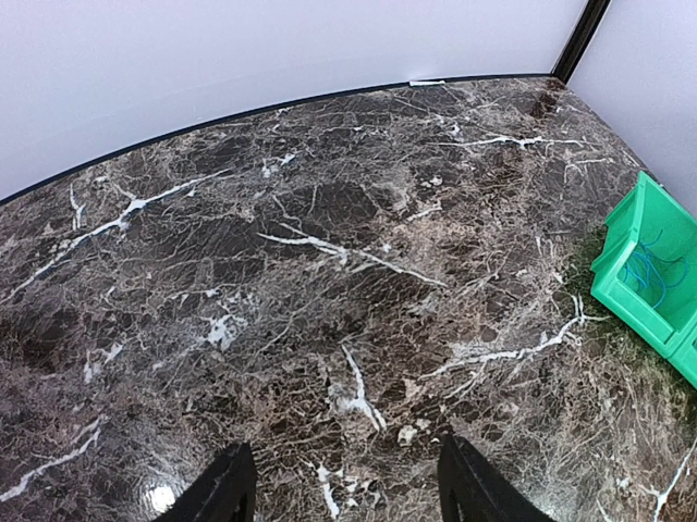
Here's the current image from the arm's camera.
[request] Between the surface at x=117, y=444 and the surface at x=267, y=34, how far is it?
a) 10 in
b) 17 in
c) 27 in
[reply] b
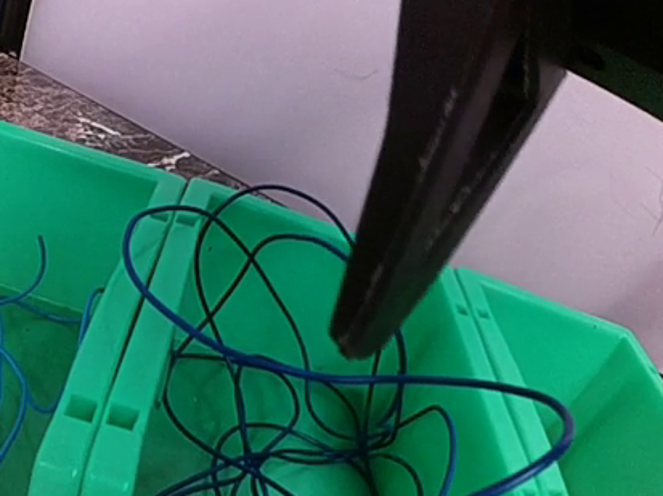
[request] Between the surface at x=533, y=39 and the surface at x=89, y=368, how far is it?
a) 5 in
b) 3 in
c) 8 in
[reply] a
